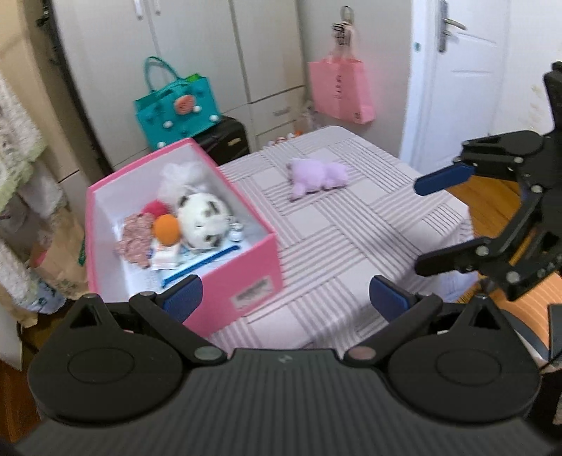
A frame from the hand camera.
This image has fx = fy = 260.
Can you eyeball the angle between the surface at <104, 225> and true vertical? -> About 0 deg
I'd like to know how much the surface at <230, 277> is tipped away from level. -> About 90 deg
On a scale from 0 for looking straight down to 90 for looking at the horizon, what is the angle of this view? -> About 43 deg
